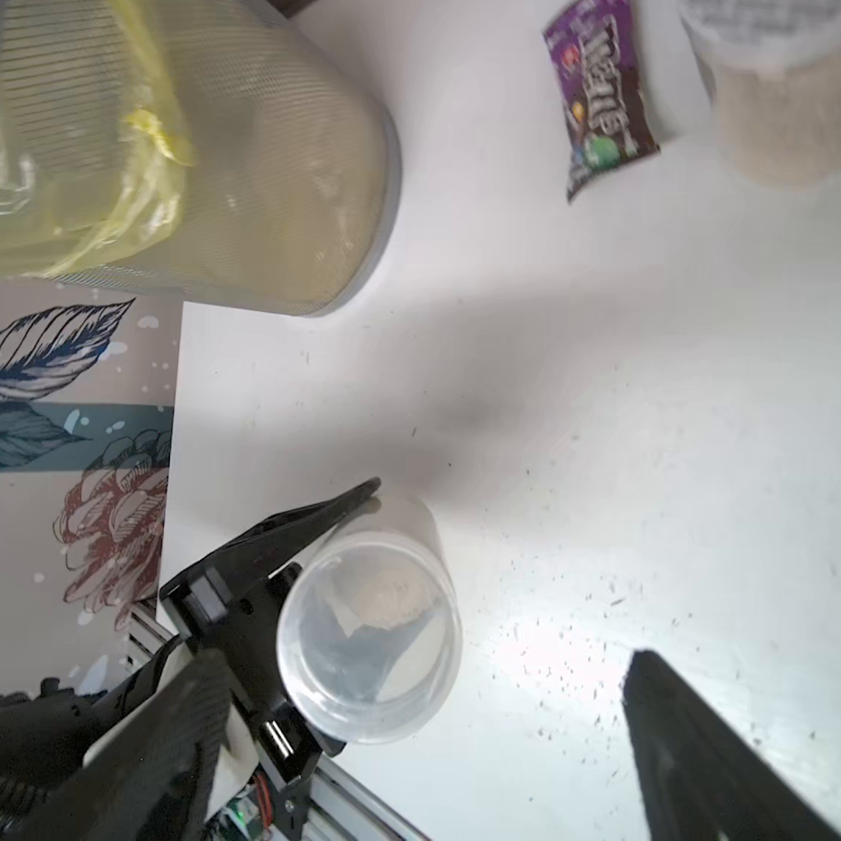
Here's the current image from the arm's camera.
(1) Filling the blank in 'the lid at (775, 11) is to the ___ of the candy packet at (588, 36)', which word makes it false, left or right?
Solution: left
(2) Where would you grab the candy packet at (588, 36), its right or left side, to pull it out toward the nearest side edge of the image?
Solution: right
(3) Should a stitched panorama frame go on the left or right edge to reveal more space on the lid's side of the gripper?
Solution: right
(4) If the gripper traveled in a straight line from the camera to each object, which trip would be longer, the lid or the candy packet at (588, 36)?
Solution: the candy packet
